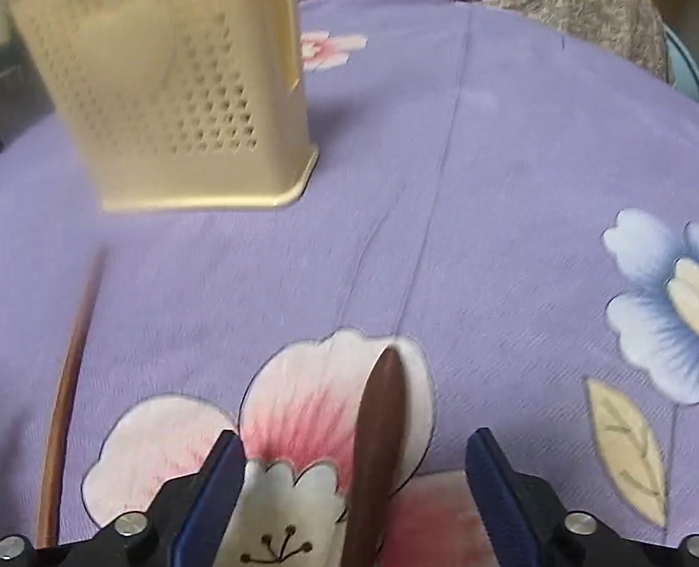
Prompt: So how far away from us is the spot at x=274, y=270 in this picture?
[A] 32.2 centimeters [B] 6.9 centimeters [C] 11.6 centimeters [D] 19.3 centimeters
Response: D

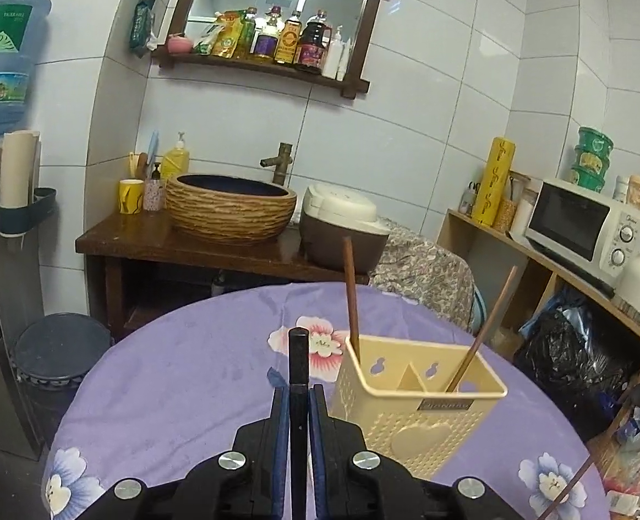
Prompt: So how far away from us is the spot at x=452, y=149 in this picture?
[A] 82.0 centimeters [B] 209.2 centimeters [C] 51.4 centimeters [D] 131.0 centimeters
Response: D

